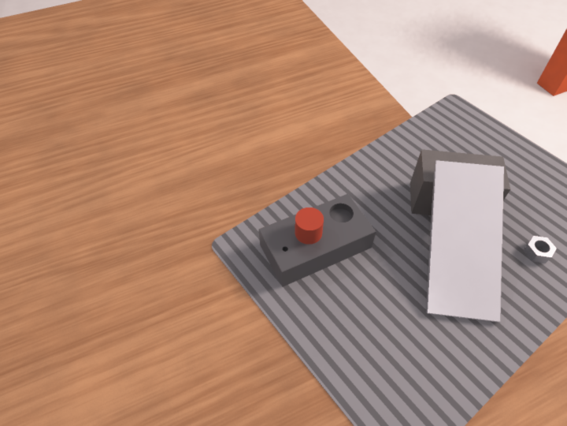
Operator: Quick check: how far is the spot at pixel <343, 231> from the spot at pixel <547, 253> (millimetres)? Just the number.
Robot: 168
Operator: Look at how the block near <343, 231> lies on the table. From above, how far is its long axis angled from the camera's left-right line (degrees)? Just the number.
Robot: 26
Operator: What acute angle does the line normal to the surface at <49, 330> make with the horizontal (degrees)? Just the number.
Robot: 90
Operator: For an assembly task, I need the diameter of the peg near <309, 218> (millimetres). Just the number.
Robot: 22
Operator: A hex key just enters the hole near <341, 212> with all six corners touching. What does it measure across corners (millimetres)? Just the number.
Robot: 20
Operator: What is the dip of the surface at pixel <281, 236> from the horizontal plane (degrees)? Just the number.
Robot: 0
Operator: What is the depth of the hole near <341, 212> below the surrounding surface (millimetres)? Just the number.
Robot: 7
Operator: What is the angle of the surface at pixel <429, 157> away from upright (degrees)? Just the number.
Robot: 90
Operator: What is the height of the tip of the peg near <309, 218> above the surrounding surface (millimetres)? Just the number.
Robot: 19
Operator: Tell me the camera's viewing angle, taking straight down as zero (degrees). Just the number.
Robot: 37
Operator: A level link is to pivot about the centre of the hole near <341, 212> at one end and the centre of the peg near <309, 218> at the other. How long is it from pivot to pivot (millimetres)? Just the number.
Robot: 34
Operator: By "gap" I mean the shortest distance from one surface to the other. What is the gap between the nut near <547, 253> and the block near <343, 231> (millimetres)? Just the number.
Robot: 128
